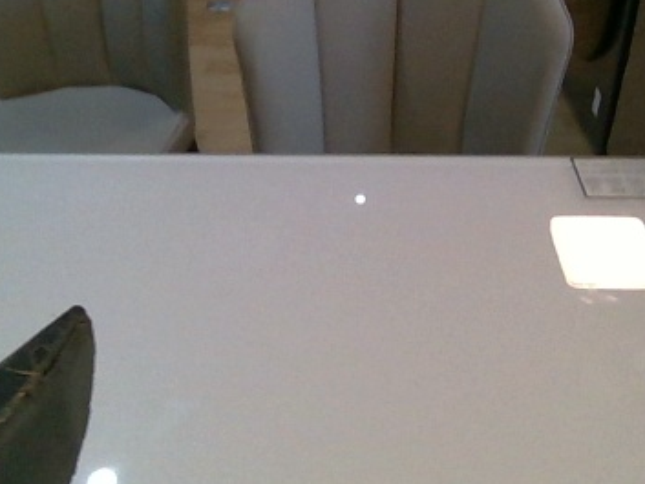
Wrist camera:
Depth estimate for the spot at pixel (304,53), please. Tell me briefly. Looks like 101.3 centimetres.
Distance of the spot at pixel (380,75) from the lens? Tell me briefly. It's roughly 105.8 centimetres from the lens.
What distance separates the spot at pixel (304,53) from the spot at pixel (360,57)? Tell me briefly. Approximately 8.4 centimetres.
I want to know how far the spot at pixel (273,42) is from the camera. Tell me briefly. Roughly 97.8 centimetres.
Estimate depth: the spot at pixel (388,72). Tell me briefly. The spot at pixel (388,72) sits about 105.9 centimetres away.
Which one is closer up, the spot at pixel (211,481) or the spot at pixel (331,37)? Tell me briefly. The spot at pixel (211,481), it seems.
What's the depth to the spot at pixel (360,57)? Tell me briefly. About 103.4 centimetres.
